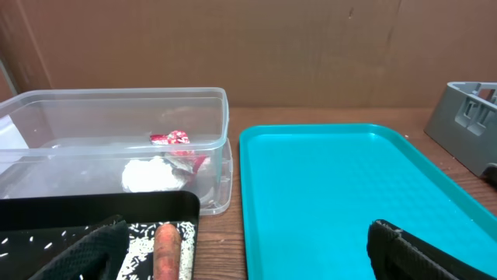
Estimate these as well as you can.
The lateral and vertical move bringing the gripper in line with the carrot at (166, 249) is 80 mm to the left and 130 mm down.
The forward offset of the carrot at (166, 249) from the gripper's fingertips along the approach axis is 101 mm.
